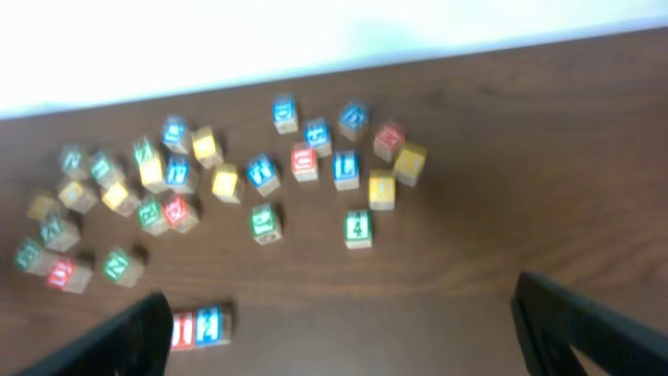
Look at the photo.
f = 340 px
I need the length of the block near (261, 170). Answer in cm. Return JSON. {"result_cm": 5.1}
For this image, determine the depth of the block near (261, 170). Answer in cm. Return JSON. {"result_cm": 44.7}
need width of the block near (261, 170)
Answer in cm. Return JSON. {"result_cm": 3.4}
